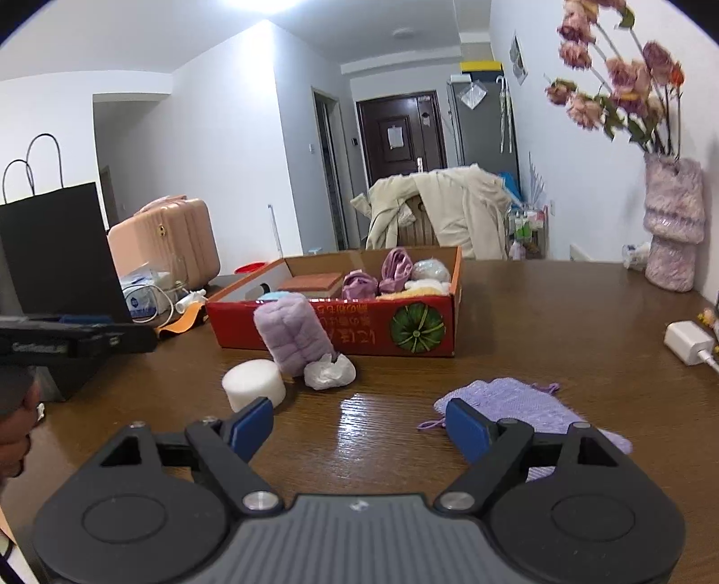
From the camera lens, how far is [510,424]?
9.0cm

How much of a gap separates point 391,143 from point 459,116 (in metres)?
2.05

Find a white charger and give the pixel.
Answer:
(690,344)

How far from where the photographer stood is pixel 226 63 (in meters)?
2.33

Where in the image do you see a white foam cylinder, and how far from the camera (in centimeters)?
(254, 387), 30.6 centimeters

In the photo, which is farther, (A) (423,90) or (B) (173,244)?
(A) (423,90)

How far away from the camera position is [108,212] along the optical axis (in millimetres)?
3565

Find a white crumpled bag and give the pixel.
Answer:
[330, 373]

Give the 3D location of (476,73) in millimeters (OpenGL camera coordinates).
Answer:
(1059, 2325, -2317)

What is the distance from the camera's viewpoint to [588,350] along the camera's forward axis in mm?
317

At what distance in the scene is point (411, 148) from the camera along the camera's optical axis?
14.145 ft

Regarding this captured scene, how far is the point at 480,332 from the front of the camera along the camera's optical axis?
397 mm

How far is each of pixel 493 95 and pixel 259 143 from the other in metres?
2.19

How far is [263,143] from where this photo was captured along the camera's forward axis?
2656mm

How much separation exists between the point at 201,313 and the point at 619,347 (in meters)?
0.66

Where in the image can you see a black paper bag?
(59,270)

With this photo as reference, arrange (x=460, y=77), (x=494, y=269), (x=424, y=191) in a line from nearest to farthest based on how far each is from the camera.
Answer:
(x=494, y=269), (x=424, y=191), (x=460, y=77)

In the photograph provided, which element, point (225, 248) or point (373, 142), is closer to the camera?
point (225, 248)

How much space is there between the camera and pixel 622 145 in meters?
0.63

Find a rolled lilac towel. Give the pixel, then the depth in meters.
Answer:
(295, 337), 0.323 meters

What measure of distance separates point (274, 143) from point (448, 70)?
288.3 cm

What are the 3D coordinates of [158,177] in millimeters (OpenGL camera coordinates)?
(-2387, 1720, -3104)

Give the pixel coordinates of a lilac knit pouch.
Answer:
(530, 404)
